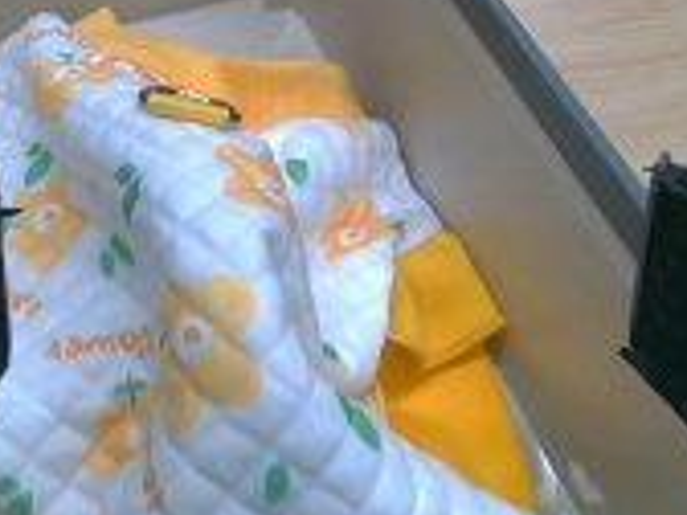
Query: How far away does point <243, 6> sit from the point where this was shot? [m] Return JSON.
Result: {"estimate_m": 0.337}
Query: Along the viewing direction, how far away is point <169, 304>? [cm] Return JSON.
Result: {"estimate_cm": 18.0}
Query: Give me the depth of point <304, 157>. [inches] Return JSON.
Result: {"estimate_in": 9.4}
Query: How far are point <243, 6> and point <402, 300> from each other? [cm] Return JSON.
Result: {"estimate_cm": 15.1}
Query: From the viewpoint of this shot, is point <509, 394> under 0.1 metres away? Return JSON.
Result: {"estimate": false}
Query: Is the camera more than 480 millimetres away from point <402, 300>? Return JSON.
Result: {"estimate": false}
